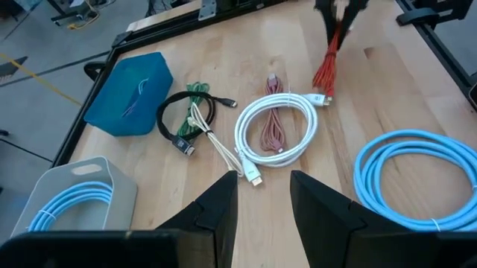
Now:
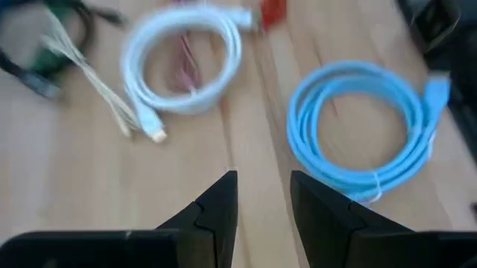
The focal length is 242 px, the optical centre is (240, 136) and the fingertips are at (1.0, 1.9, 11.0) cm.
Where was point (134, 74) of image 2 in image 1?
[241, 139]
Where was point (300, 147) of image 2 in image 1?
[365, 197]
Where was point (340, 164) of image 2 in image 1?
[403, 213]
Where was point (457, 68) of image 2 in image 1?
out of view
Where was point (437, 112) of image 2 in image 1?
out of view
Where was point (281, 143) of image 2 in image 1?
[350, 193]
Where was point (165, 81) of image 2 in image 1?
[261, 144]
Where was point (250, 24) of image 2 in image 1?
[323, 103]
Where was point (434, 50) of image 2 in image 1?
out of view
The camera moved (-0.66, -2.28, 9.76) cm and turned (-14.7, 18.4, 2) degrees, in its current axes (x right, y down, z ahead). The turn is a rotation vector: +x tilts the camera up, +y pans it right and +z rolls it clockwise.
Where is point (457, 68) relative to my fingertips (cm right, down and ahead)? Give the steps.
Same point in image 1: out of view, so can't triangulate
Estimated depth: about 24.3 cm
Right of the camera: about 22.0 cm
Down from the camera: about -7.0 cm
Offset = (right, down, depth) - fingertips = (22.0, -7.0, 24.3) - (1.0, 1.9, 11.0) = (21.0, -8.9, 13.3) cm
Would the fingertips close on that exact spot? no
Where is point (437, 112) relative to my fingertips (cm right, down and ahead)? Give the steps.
Same point in image 1: out of view, so can't triangulate
Estimated depth: about 22.0 cm
Right of the camera: about 18.2 cm
Down from the camera: about -2.3 cm
Offset = (right, down, depth) - fingertips = (18.2, -2.3, 22.0) - (1.0, 1.9, 11.0) = (17.2, -4.2, 11.0) cm
Would the fingertips close on that exact spot? no
